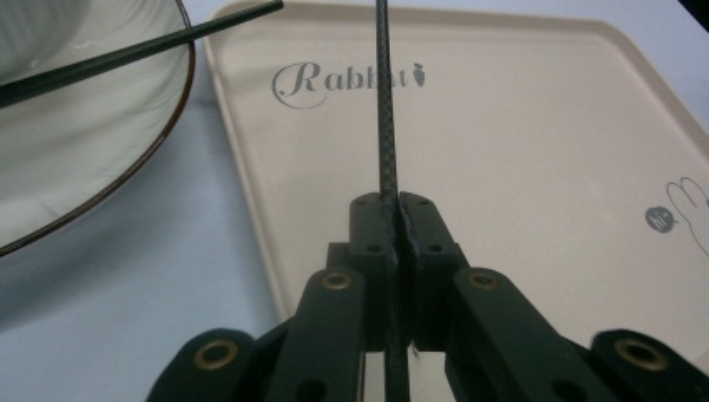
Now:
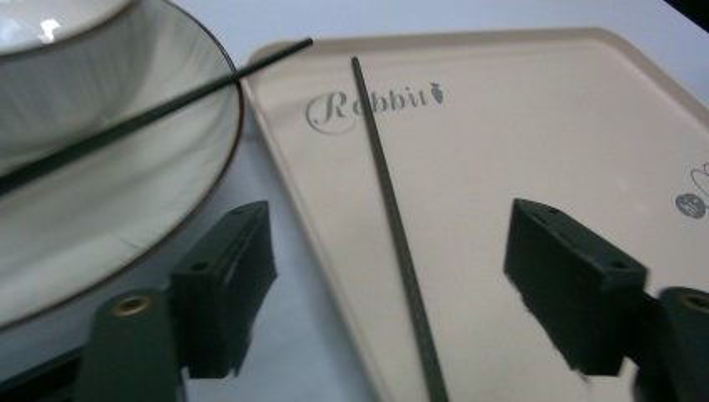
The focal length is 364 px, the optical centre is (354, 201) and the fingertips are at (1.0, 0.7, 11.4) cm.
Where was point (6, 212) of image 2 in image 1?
out of view
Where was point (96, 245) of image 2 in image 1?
[12, 207]
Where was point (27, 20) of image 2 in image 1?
out of view
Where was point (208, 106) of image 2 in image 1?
[158, 64]
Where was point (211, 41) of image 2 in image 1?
out of view
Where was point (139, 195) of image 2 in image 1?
[70, 155]
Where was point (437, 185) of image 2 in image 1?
[402, 173]
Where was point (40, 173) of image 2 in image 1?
out of view
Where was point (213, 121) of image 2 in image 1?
[162, 82]
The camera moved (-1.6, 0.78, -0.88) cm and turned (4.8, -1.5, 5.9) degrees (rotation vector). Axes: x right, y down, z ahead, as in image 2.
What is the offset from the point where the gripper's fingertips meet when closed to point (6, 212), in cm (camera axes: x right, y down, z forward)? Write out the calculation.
Match in image 1: out of view, so can't triangulate
Depth by eye ≈ 13.2 cm
Right of the camera = (x − centre x) × depth ÷ focal length = (6 − 354) × 13.2 ÷ 364 = -12.6 cm
Down from the camera = (y − centre y) × depth ÷ focal length = (212 − 201) × 13.2 ÷ 364 = 0.4 cm
From the fingertips = (right, down, depth) − fingertips = (-12.6, 0.4, 13.2) − (1.0, 0.7, 11.4) = (-13.6, -0.3, 1.8) cm
If I closed now, would that point be between the fingertips? no
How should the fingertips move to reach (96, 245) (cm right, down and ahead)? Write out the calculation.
Match in image 1: (12, 207)
Lens distortion: small
With the camera's turn undone = (12, 207) rotated by (-4.8, 1.5, -5.9) degrees = (31, 271)
Shift in x = 31 − 96 = -65 px
Pixels from centre = 31 − 354 = -323 px
Depth = (focal length × move right − pixels from centre × move ahead) ÷ shift = (364 × (-1.6) − (-323) × (-0.88)) ÷ (-65) = (-582.4 − 284.24) ÷ (-65) = -866.64 ÷ (-65) = 13.3 cm
Right of the camera ≈ -9.6 cm
Down from the camera ≈ 1.6 cm
From the fingertips = (right, down, depth) − fingertips = (-9.6, 1.6, 13.3) − (1.0, 0.7, 11.4) = (-10.6, 0.9, 1.9) cm
If I closed now, would that point be between the fingertips? no
